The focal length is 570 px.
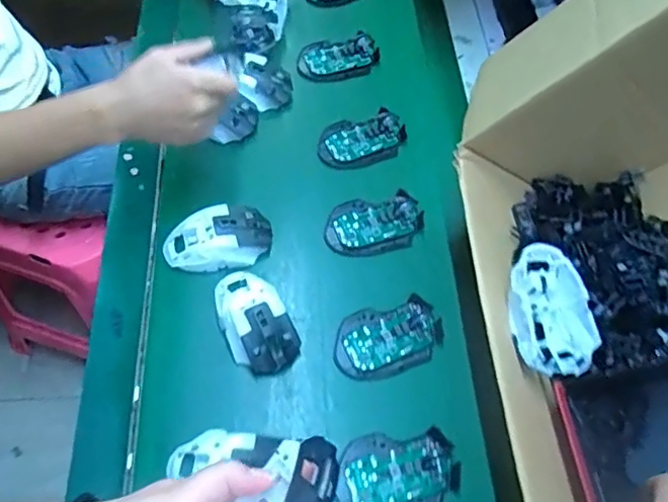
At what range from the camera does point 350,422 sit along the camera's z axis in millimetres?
568

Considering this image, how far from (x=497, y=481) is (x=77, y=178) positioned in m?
0.699

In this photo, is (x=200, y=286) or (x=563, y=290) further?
(x=200, y=286)

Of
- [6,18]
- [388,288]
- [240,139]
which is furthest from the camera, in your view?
[6,18]

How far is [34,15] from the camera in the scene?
0.950m

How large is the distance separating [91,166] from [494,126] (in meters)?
0.588

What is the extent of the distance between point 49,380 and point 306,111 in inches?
37.03

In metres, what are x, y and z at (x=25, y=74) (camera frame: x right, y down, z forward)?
(-0.451, -0.259, 0.835)

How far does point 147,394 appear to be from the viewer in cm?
56.0

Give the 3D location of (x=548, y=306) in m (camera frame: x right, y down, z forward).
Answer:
(0.194, 0.050, 0.517)

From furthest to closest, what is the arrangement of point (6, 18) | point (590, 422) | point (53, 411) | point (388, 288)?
point (53, 411) > point (6, 18) > point (388, 288) > point (590, 422)

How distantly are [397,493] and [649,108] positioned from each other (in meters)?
0.451

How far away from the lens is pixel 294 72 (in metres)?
0.782

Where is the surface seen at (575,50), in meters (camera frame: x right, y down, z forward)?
(0.221, -0.184, 0.522)

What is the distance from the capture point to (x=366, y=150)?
723 millimetres

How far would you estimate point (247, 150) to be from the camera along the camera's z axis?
718 millimetres

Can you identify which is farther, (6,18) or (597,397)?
(6,18)

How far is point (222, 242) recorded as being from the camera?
608 millimetres

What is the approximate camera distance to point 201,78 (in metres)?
0.537

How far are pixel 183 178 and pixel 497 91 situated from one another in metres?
0.374

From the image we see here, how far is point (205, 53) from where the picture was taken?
22.57 inches
